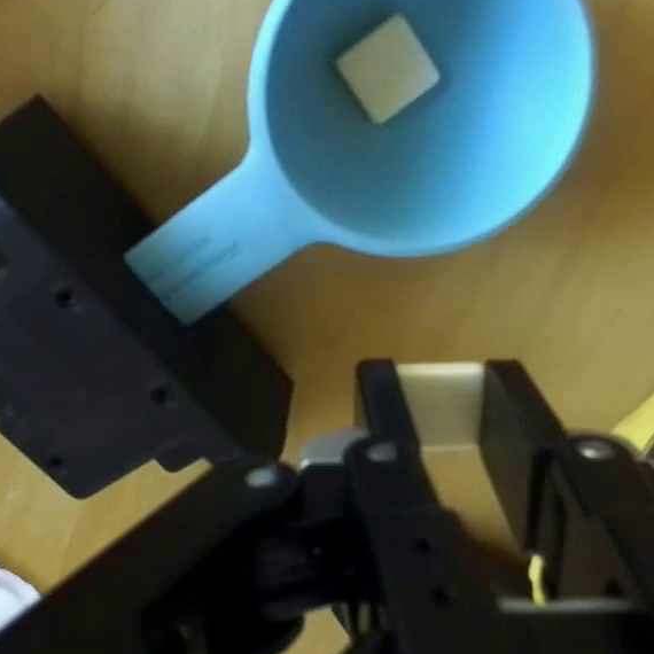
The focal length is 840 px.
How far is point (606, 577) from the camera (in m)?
0.10
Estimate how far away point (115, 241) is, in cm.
19.4
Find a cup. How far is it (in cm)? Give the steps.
Position in the image: (407, 186)
Endpoints: (251, 64), (517, 217)
Apparent span = sqrt((517 - 251)^2 + (217 - 64)^2) = 307 px
Real span: about 6.5 cm
Distance = focal length * real span / apparent span = 840 * 6.5 / 307 = 17.8 cm
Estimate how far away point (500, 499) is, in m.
0.15
